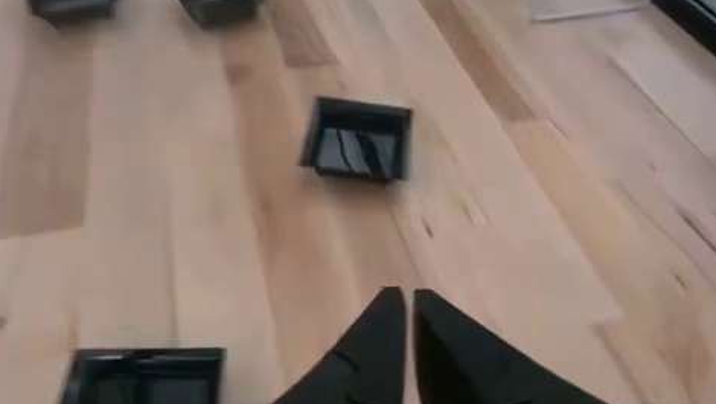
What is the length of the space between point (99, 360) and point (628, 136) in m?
0.35

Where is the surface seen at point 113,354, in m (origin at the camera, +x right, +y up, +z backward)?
(-0.104, -0.065, -0.209)

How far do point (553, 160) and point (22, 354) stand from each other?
31.2 cm

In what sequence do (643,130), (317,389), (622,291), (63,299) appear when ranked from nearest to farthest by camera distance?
(317,389)
(63,299)
(622,291)
(643,130)

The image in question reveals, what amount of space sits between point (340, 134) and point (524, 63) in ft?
0.58

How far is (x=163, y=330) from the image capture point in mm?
230

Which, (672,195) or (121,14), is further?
(121,14)

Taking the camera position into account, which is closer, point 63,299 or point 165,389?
point 165,389

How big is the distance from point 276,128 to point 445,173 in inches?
4.40

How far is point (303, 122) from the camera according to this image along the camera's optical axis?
32.9 centimetres

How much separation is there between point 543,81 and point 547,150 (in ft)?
0.25

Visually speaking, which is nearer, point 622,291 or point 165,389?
point 165,389

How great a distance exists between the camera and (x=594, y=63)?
0.40 m

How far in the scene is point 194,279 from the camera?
248mm

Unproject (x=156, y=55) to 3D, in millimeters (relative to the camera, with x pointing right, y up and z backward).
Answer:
(-146, 105, -362)

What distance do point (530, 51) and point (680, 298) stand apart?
227 mm

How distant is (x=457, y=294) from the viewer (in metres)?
0.25

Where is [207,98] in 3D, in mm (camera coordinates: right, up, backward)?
(-101, 69, -336)

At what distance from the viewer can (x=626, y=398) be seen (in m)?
0.23

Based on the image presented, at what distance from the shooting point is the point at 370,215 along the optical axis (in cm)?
28.4

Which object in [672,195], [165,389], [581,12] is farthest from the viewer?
[581,12]

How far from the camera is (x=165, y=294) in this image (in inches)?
9.51

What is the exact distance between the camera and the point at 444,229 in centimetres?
28.1
